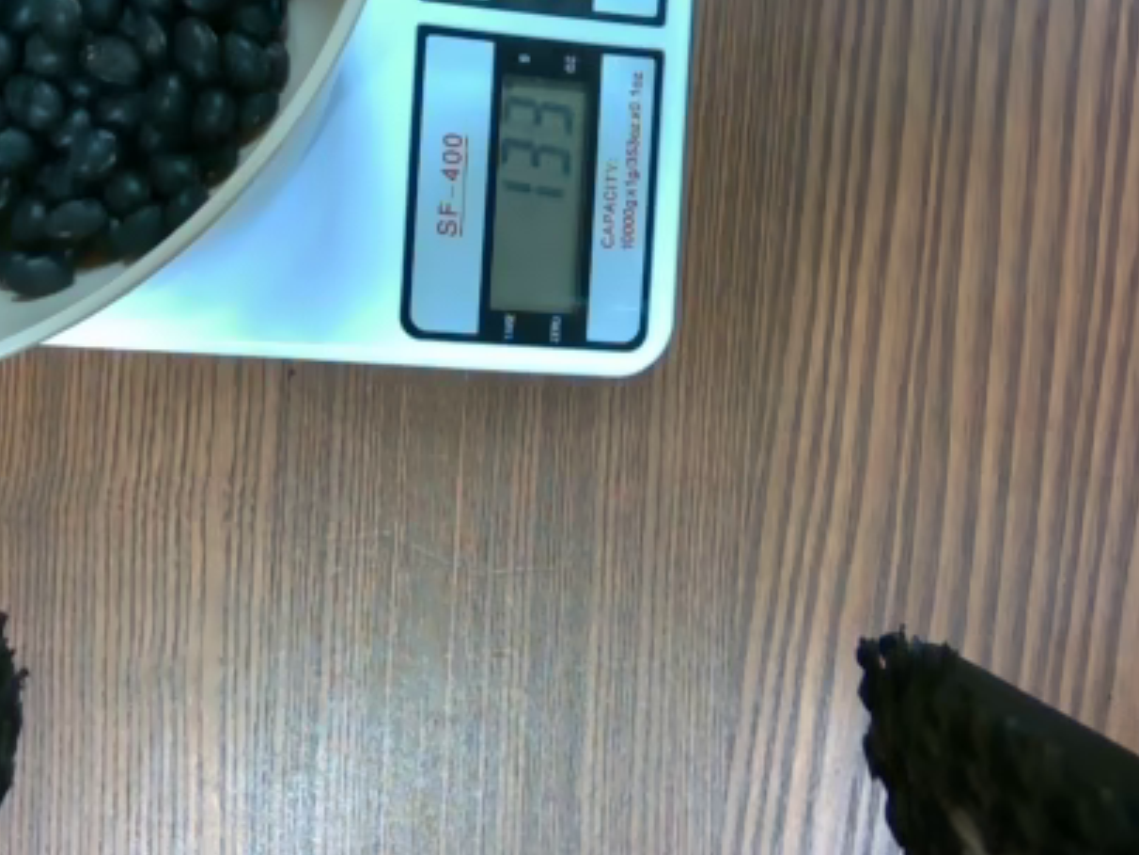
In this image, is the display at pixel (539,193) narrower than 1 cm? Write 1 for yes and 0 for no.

0

